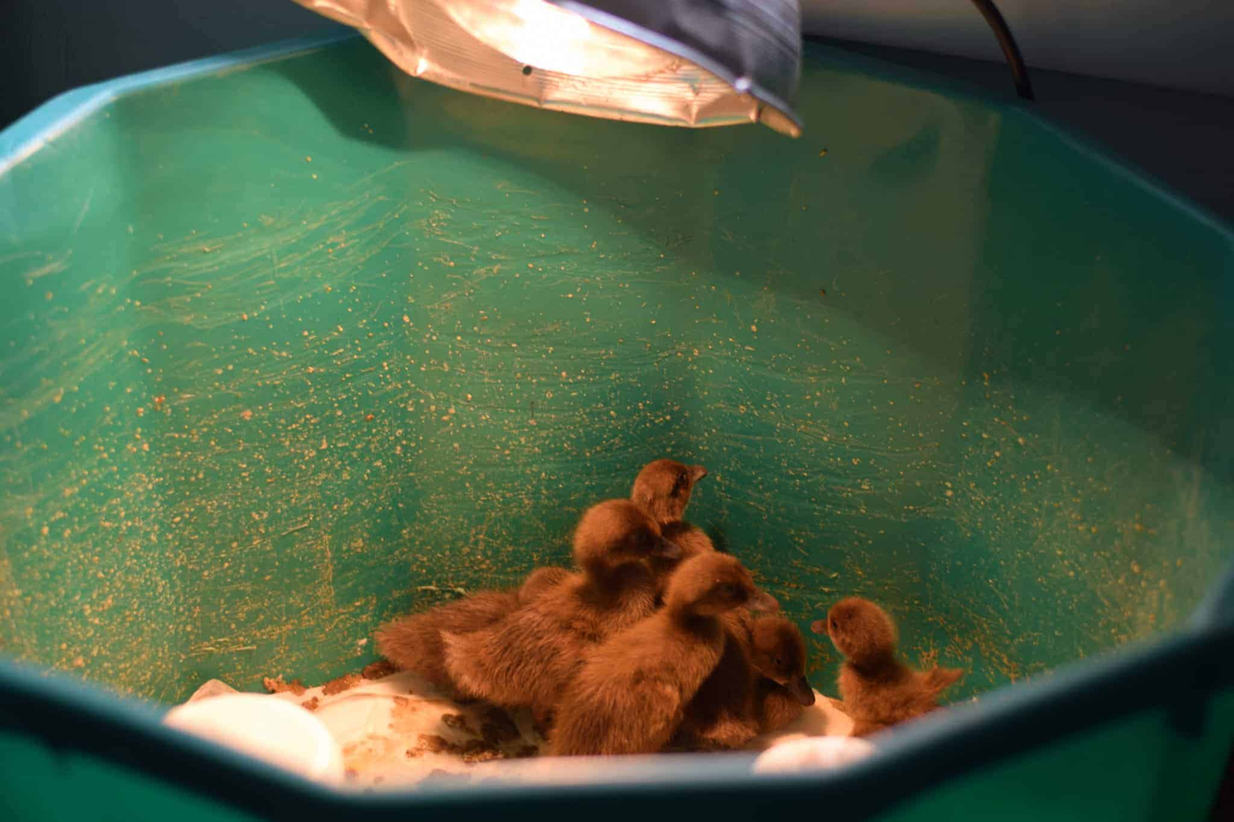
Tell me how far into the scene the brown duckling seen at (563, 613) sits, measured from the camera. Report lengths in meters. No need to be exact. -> 1.08 m from the camera.
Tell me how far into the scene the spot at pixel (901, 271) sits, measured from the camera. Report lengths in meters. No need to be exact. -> 1.07 m from the camera.
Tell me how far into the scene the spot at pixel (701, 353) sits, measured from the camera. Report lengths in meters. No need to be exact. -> 1.16 m from the camera.
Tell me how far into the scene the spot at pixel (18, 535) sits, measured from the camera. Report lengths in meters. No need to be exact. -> 0.95 m from the camera.
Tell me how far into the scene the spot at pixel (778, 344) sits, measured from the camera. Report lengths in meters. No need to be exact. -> 1.13 m from the camera.
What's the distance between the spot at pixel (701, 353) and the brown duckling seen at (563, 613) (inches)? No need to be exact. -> Estimated: 8 in.
